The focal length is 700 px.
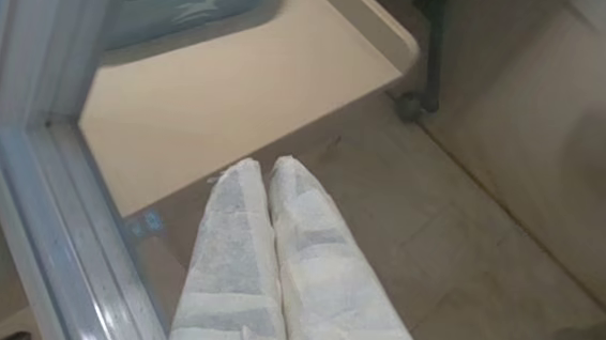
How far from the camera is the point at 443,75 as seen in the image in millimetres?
2078

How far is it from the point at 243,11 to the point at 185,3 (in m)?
0.091

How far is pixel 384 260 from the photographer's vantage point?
182.7cm

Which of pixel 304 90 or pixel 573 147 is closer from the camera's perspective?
pixel 304 90

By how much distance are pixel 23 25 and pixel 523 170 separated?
1.878 metres

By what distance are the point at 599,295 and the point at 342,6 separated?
64.64 inches

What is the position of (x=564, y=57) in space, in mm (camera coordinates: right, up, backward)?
(640, 277, -1853)

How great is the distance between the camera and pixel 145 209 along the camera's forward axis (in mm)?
472

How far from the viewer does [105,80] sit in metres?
0.530

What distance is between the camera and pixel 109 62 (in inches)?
21.42

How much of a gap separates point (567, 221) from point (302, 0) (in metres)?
1.537

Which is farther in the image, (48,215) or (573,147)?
(573,147)

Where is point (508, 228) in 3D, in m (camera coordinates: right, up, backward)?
(0.596, -0.176, -2.149)

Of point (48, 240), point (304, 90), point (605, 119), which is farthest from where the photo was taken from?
point (605, 119)

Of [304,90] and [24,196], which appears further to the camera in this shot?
[304,90]

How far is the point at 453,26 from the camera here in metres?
1.997

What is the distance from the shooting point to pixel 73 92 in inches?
15.61

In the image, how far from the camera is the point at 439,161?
2.171 metres

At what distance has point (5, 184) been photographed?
0.378m

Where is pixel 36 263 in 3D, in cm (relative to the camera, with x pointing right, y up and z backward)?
(-14.1, -4.9, -35.1)

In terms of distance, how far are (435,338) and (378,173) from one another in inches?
19.41

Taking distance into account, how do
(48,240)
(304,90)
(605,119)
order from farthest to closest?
(605,119), (304,90), (48,240)

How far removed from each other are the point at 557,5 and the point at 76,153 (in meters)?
1.641
